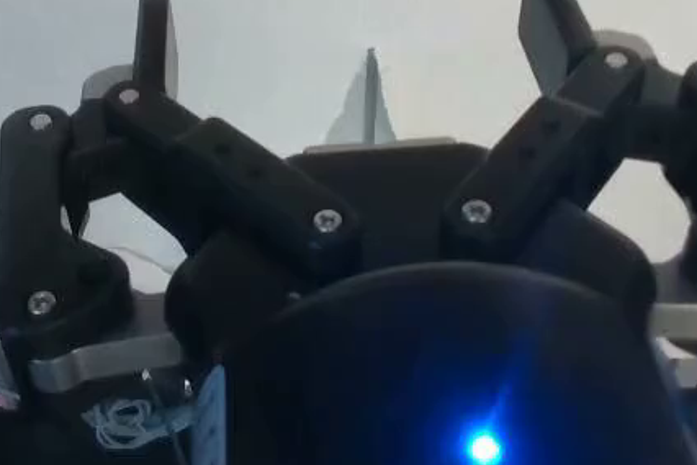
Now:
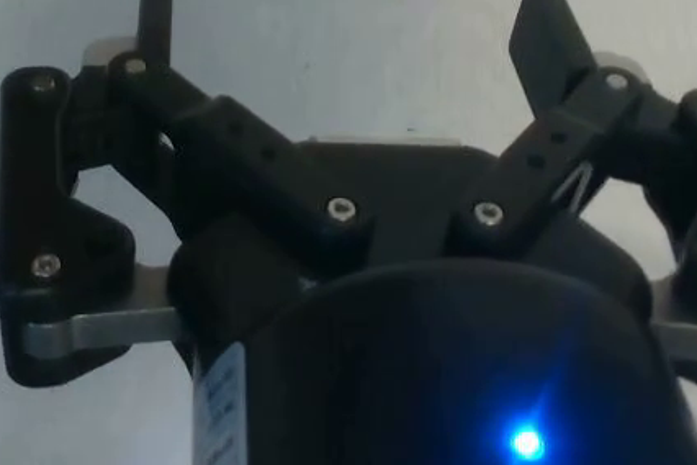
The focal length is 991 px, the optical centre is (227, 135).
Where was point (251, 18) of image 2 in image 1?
out of view
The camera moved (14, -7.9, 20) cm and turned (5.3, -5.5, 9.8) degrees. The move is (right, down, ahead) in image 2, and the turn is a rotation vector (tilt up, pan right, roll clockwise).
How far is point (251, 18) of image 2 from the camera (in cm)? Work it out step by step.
In image 1: out of view, so can't triangulate
Depth by eye ~ 39.3 cm
